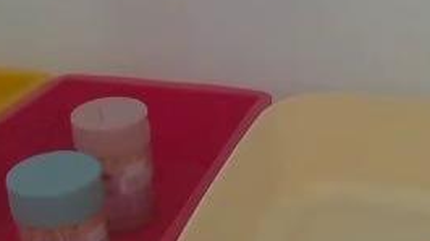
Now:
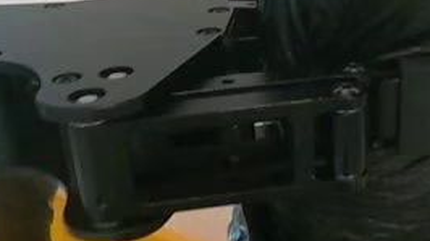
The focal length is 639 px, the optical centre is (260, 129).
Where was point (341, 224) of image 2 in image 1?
moved
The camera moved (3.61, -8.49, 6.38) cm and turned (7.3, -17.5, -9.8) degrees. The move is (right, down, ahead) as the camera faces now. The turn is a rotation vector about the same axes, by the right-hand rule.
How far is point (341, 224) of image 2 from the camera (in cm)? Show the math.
Match in image 1: it moved, so can't triangulate
Estimated depth ≈ 12.5 cm
